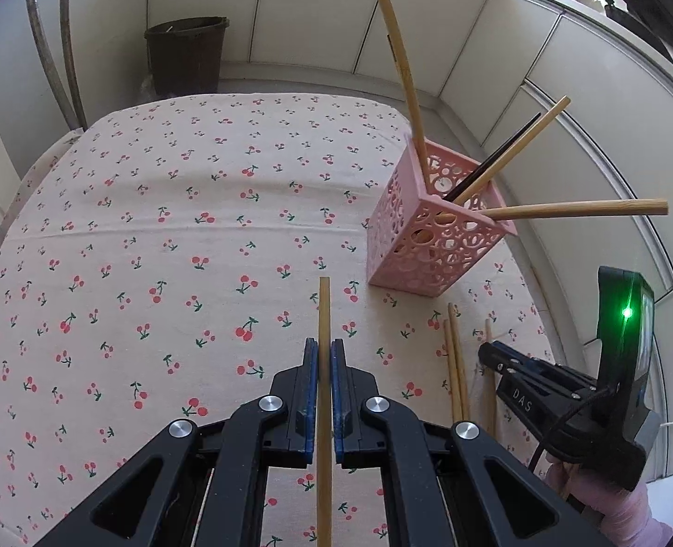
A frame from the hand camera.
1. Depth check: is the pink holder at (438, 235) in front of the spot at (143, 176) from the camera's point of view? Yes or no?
yes
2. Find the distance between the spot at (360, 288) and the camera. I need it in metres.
0.232
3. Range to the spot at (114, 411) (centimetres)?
13.3
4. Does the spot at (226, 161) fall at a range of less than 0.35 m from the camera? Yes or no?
yes
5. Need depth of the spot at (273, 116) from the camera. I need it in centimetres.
32.3
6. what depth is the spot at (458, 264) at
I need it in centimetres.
20.0
